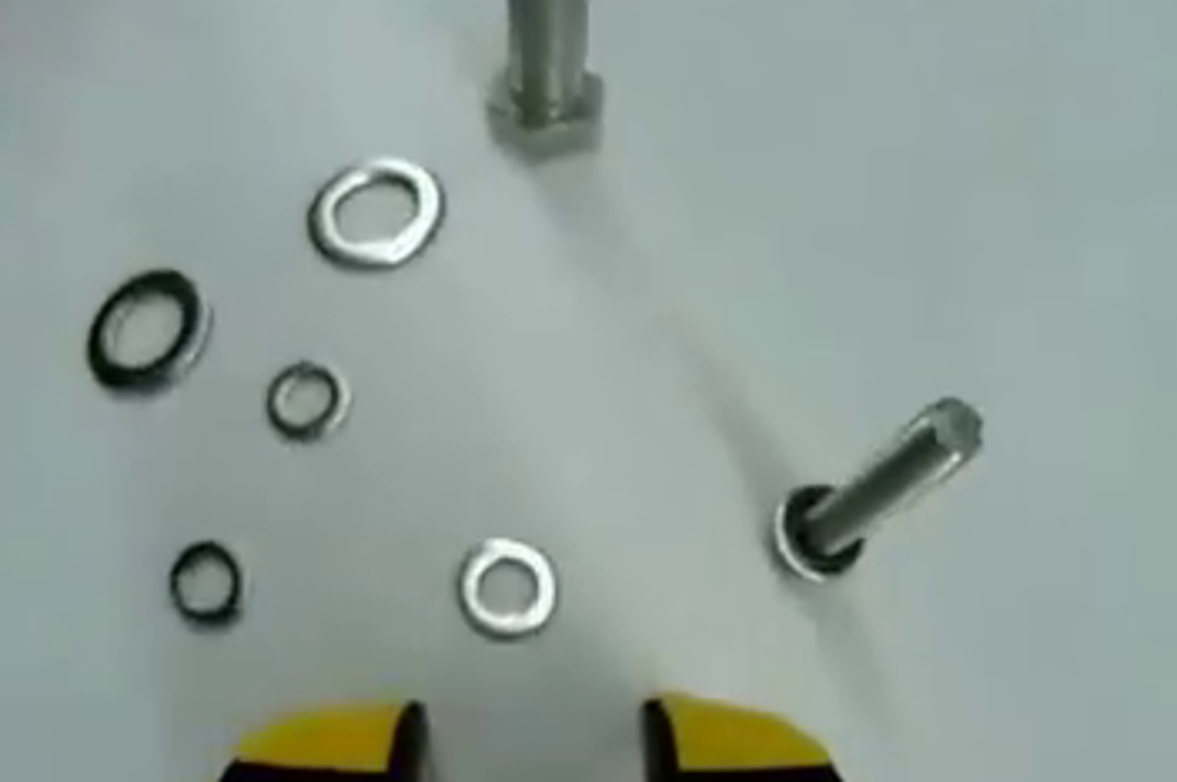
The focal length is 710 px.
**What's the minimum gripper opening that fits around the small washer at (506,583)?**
0.7 inches

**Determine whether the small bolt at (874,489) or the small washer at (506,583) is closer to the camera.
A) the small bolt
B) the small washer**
A

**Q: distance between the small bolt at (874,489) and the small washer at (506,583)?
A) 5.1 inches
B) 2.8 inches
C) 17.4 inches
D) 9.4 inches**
B

